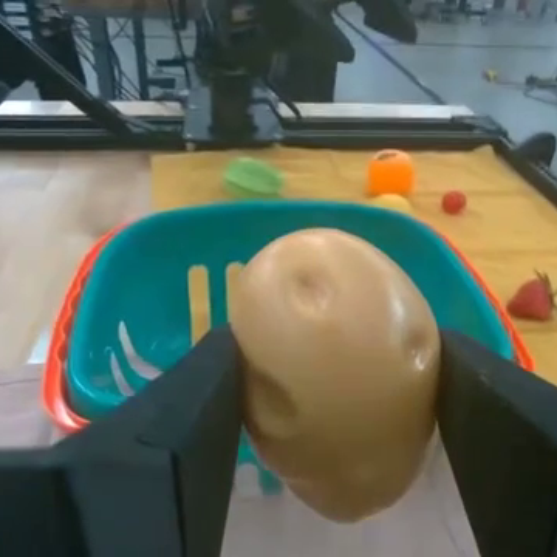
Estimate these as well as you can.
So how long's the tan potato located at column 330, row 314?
58mm
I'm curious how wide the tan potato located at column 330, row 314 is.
37mm
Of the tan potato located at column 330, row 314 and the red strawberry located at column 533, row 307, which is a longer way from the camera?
the red strawberry
